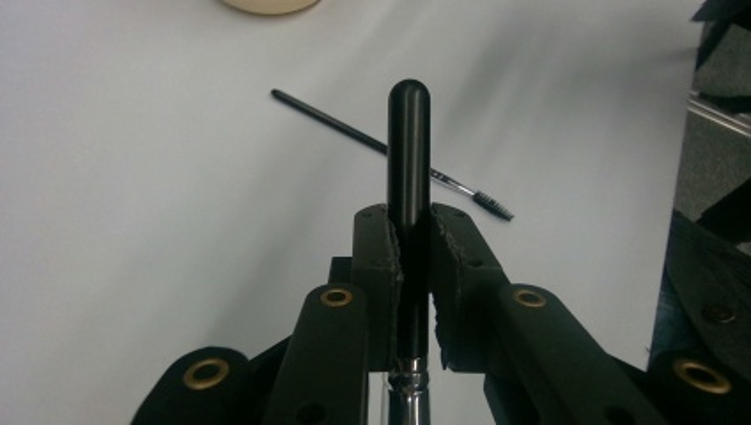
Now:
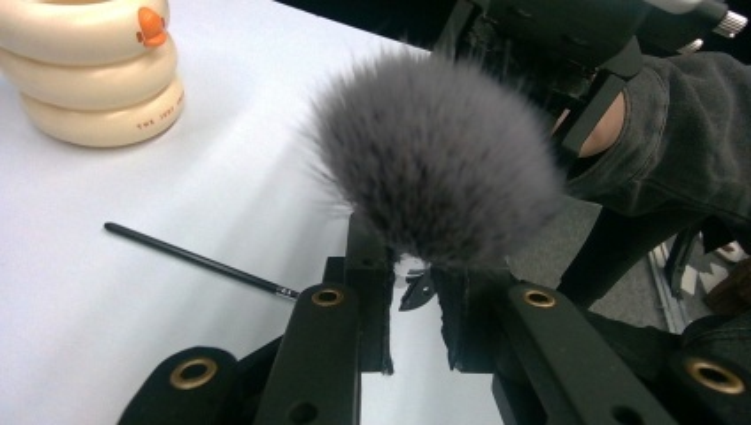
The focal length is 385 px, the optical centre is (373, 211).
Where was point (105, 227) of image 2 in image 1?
[271, 94]
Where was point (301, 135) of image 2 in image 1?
[454, 15]
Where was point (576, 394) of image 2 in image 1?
on the gripper
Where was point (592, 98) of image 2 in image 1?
moved
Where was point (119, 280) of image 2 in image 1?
[285, 143]
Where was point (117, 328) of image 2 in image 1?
[286, 184]
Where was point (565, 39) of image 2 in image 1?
moved
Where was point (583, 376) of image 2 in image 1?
on the gripper
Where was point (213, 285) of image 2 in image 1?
[366, 159]
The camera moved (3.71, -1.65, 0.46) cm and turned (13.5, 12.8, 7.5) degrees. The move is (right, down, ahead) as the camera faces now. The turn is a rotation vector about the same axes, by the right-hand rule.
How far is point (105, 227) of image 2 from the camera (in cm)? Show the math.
Match in image 1: (271, 94)
Lens distortion: small
With the camera's turn undone = (271, 94) rotated by (-13.5, -12.8, -7.5) degrees = (168, 203)
Shift in x = 168 − 105 = 63 px
Pixels from centre = 168 − 373 = -205 px
Depth = (focal length × move right − pixels from centre × move ahead) ÷ shift = (385 × 3.71 − (-205) × 0.46) ÷ 63 = (1428.35 − (-94.3)) ÷ 63 = 1522.65 ÷ 63 = 24.2 cm
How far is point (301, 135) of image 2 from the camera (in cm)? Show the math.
Match in image 1: (454, 15)
Lens distortion: small
With the camera's turn undone = (454, 15) rotated by (-13.5, -12.8, -7.5) degrees = (346, 118)
Shift in x = 346 − 301 = 45 px
Pixels from centre = 346 − 373 = -27 px
Depth = (focal length × move right − pixels from centre × move ahead) ÷ shift = (385 × 3.71 − (-27) × 0.46) ÷ 45 = (1428.35 − (-12.42)) ÷ 45 = 1440.77 ÷ 45 = 32.0 cm
